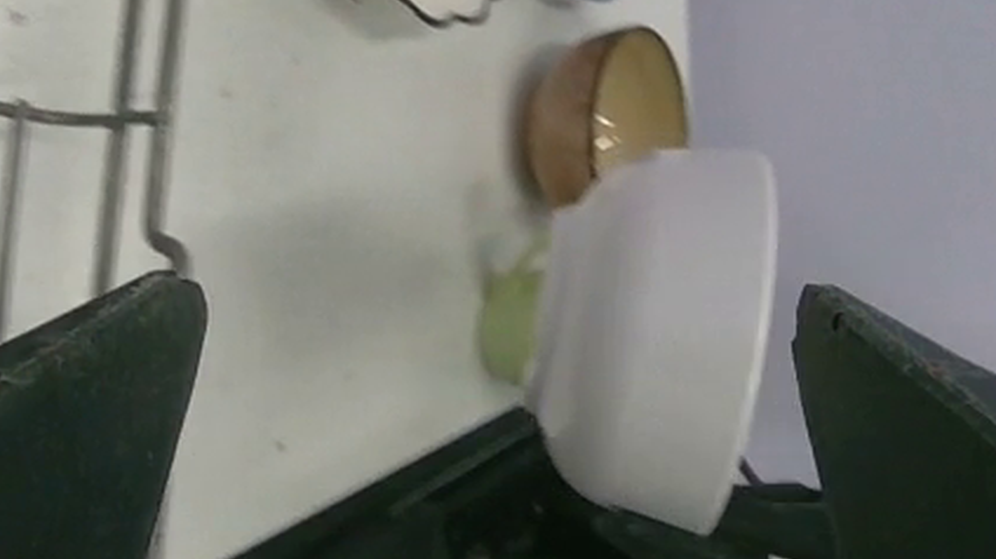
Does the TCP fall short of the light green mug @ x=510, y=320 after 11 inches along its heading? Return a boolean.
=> False
